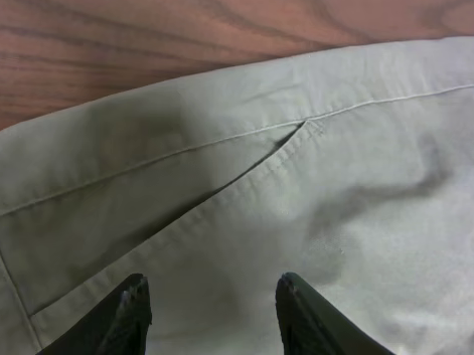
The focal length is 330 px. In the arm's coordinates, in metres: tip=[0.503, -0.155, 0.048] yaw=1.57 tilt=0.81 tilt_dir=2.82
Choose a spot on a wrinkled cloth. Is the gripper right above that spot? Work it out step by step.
Wrinkled cloth: at (329, 165)
Where the gripper would land: (171, 284)
Offset right in the image: about 0.088 m
Offset up in the image: about 0.066 m
Image right, in the arm's axes = (cos(yaw), sin(yaw)) = (cos(1.57), sin(1.57)) = (0.001, 1.000)
Image up, in the arm's axes = (-sin(yaw), cos(yaw)) = (-1.000, 0.001)
Move = offset right * image right + offset up * image up = 0.088 * (0.001, 1.000) + 0.066 * (-1.000, 0.001) = (-0.066, 0.088) m
New position = tip + move = (0.503, -0.155) + (-0.066, 0.088) = (0.437, -0.067) m
Distance to move = sqrt((-0.066)^2 + 0.088^2) = 0.110 m
Lined up (within 0.02 m)? 0.110 >= 0.02, so no
